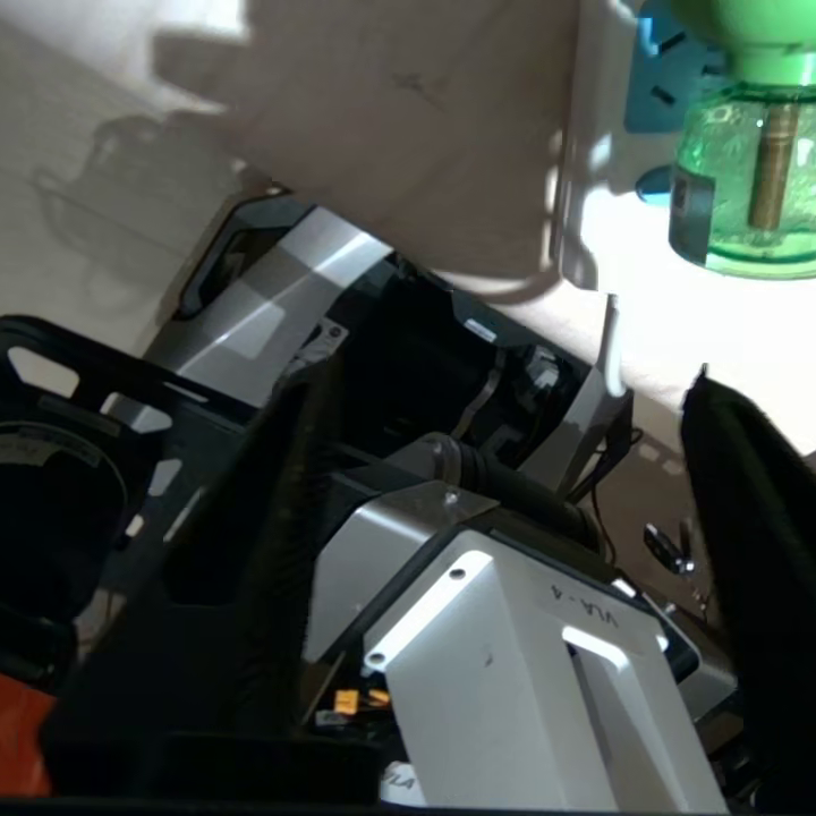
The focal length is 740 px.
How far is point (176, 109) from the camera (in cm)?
22.1
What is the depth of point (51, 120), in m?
0.878
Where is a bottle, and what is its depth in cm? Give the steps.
Location: (778, 154)
Edge pixels: (772, 278), (782, 85)
Span in the image = √((782 - 772)² + (278 - 85)²) = 193 px
True span ≈ 4.2 cm
Depth = focal length × true span / span in the image = 740 × 4.2 / 193 = 16.1 cm
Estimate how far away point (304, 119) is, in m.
0.226
